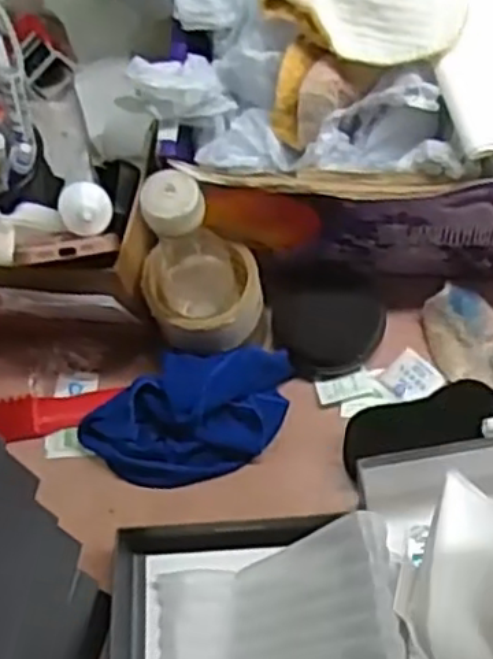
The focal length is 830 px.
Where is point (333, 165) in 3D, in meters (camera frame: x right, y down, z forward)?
(0.065, -0.115, 0.630)

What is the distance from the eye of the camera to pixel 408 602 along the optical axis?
0.543 m

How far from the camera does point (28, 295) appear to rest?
26.52 inches

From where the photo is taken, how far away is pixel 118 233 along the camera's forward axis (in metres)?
0.668

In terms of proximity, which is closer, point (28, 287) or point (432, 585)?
point (432, 585)

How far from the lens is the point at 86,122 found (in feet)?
2.532

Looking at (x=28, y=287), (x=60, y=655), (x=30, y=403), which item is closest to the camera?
(x=60, y=655)

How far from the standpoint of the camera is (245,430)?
0.653 m

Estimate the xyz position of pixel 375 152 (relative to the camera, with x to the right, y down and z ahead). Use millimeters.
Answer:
(96, -124, 631)

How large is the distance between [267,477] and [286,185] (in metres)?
0.223

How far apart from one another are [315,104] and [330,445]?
0.251 m

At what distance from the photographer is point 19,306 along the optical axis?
26.81 inches

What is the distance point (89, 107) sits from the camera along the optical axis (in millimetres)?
776

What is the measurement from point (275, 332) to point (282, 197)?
0.123 meters

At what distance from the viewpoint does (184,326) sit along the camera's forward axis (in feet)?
2.156

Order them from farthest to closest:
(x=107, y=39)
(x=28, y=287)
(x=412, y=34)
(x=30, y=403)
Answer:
(x=107, y=39)
(x=30, y=403)
(x=28, y=287)
(x=412, y=34)

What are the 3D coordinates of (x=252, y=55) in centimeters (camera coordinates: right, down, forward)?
(0.8, -18.1, 61.7)

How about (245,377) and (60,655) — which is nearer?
(60,655)

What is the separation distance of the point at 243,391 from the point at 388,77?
24.9cm

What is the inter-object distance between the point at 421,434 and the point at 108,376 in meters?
0.275

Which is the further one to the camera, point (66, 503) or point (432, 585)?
point (66, 503)

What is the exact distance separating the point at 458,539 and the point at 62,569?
0.267 metres

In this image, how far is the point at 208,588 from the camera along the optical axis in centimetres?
61.3
